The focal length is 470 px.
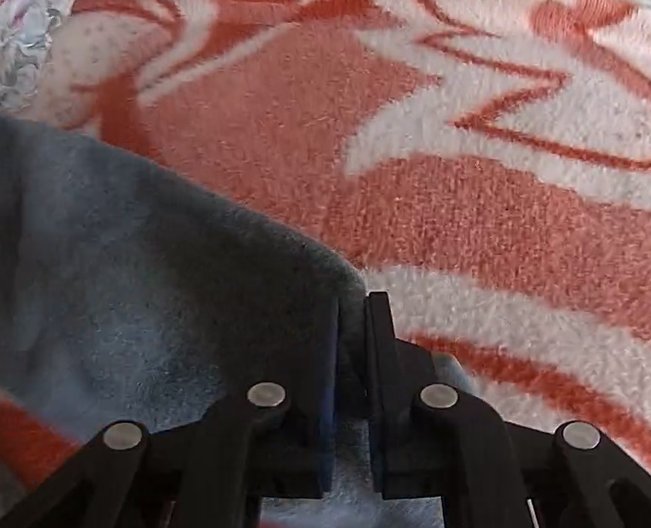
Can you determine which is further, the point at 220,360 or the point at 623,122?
the point at 623,122

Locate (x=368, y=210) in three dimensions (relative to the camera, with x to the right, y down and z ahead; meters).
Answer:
(0.025, -0.030, 0.266)

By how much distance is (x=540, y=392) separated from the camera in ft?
0.670

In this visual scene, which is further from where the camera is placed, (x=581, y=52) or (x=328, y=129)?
(x=581, y=52)

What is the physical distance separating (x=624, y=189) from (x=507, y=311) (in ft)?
0.417

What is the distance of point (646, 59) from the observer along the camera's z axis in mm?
334

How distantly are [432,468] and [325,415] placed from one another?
0.82 inches

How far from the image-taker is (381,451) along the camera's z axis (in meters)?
0.075

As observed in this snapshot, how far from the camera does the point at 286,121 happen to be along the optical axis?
0.310 meters

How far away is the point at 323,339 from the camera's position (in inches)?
3.91

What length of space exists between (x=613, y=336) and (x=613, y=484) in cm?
18.7

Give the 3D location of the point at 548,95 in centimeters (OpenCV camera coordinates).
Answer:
(17.1, -12.4, 30.8)

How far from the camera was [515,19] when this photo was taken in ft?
1.199

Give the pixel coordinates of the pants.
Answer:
[87, 291]

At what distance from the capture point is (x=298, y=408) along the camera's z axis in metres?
0.081

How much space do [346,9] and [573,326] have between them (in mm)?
348

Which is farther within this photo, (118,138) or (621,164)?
(118,138)

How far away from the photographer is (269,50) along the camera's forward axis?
0.362 metres
